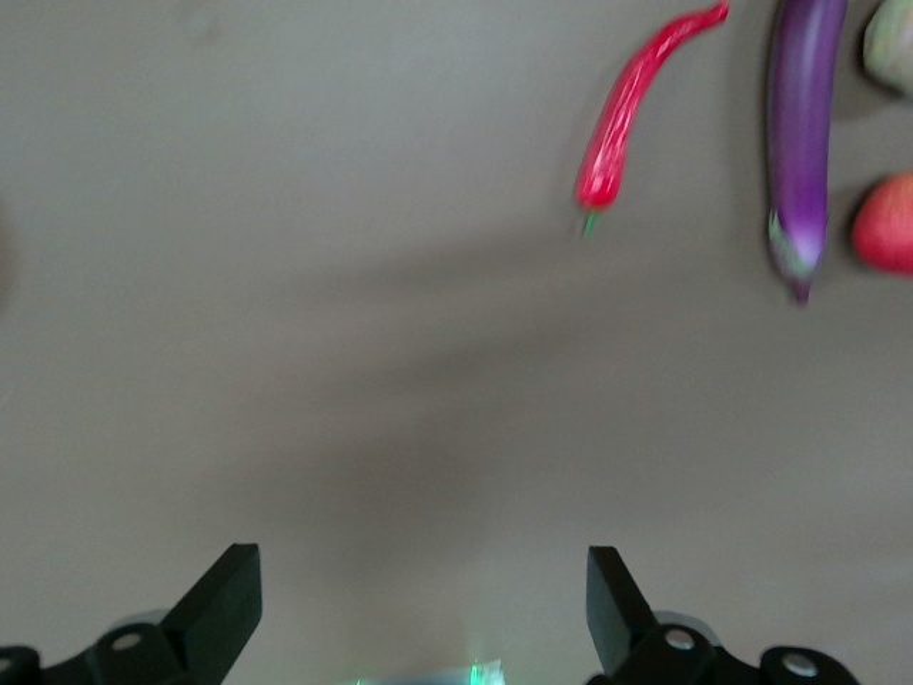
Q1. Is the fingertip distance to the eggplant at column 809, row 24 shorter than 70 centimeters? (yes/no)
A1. Yes.

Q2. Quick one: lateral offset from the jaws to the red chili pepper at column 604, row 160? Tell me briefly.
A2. My estimate is 11.1 centimeters to the right.

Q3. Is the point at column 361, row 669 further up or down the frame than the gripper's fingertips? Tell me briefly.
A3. The point at column 361, row 669 is further down in the frame.

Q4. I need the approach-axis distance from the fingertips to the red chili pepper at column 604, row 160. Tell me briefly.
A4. I'd say 24.2 centimeters.

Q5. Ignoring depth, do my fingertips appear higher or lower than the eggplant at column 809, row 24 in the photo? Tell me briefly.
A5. In the photo, the fingertips appear lower than the eggplant at column 809, row 24.

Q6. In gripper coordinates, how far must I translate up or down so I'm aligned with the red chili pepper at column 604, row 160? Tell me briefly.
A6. It's 17.5 centimeters up in the gripper's frame.

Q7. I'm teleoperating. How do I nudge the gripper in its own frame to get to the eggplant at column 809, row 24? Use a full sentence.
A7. The gripper should go 23.3 centimeters to the right, 25.2 centimeters up and 20.9 centimeters forward.

